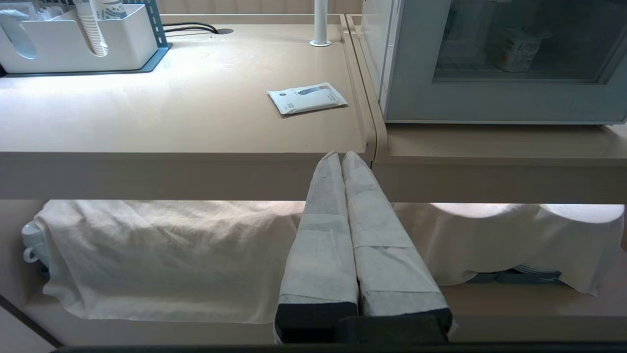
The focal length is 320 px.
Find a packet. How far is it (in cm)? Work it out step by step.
Pixel: (316, 97)
Opposite edges: (275, 103), (340, 93)
Span in pixels = √((340 − 275)² + (103 − 93)²) = 66 px
True span ≈ 12.1 cm
Distance from the camera = focal length × true span / span in pixels = 320 × 12.1 / 66 = 58.7 cm
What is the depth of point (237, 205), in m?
0.792
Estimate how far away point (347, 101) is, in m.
0.576
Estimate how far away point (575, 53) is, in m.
0.433
